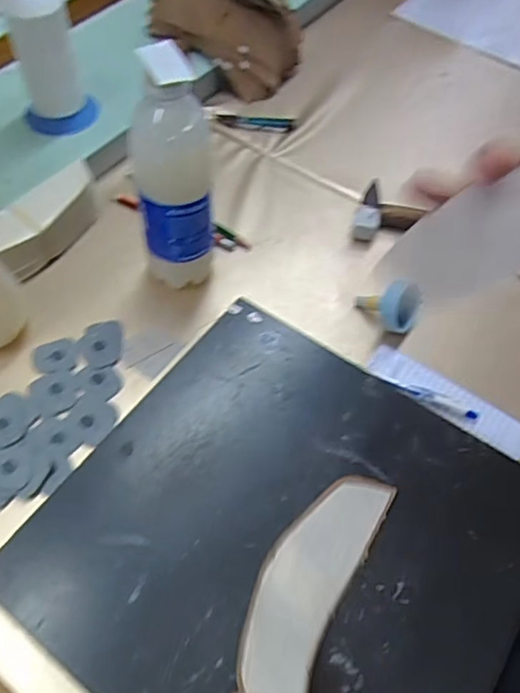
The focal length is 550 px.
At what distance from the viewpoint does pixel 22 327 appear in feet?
1.551

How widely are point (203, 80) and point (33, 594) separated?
0.582 m

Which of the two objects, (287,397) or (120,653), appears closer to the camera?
(120,653)

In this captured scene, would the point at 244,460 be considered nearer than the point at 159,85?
No

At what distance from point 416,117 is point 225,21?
0.261 metres

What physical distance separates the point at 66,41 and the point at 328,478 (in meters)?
0.502

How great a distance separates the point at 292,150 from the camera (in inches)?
25.42

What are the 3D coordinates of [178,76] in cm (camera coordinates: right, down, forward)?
(-5.3, -17.4, 35.8)

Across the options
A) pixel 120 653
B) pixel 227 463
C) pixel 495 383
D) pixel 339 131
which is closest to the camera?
pixel 120 653

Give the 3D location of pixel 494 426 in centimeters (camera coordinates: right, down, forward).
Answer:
(19.2, 6.6, 46.3)

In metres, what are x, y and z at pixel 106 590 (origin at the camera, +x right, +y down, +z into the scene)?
(-0.101, 0.160, 0.352)

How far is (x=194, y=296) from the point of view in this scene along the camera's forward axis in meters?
0.520

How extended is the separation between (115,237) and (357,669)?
42.3 centimetres

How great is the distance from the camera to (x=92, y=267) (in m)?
0.514

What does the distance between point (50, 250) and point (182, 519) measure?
29.6cm

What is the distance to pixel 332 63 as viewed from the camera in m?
0.773

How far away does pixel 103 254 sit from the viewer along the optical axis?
1.733 ft

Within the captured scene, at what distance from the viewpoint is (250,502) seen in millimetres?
393

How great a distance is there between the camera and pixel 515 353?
503mm

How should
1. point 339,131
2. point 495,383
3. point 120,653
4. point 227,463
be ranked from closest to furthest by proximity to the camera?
point 120,653 → point 227,463 → point 495,383 → point 339,131

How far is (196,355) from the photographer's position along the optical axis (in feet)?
1.502

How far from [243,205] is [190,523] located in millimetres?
331

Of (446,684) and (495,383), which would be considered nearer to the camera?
(446,684)
